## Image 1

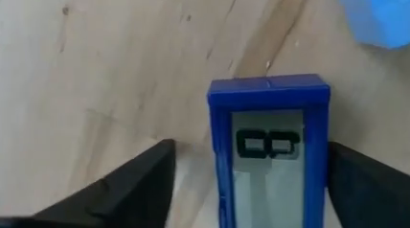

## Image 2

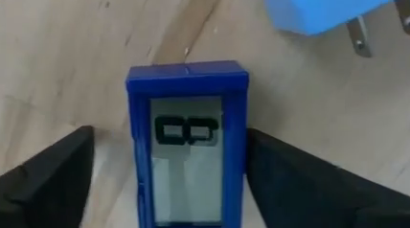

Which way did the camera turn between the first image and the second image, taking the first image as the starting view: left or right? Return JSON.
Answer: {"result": "right"}
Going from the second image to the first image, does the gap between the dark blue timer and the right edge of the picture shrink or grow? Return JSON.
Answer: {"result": "shrink"}
